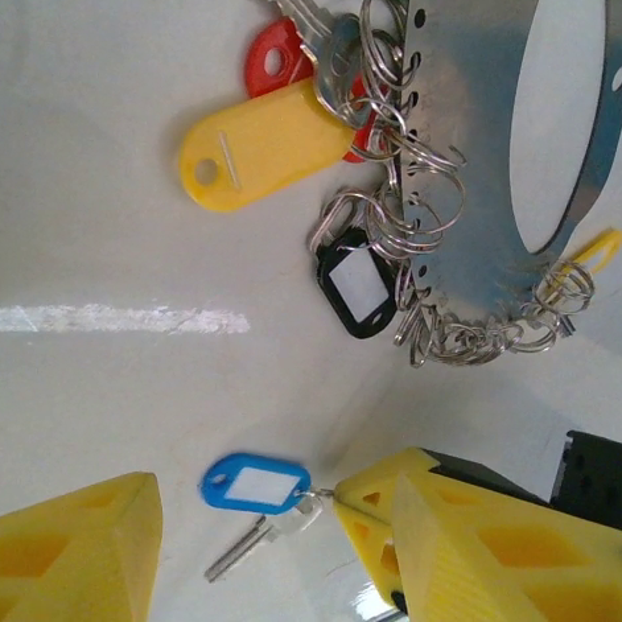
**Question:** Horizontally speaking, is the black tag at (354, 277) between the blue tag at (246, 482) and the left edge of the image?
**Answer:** no

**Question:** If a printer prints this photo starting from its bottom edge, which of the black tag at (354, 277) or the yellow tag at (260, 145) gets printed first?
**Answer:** the black tag

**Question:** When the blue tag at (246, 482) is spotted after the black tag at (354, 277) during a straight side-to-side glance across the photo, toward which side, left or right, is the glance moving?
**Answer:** left

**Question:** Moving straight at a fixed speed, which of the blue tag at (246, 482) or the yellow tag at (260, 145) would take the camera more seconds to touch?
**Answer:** the blue tag

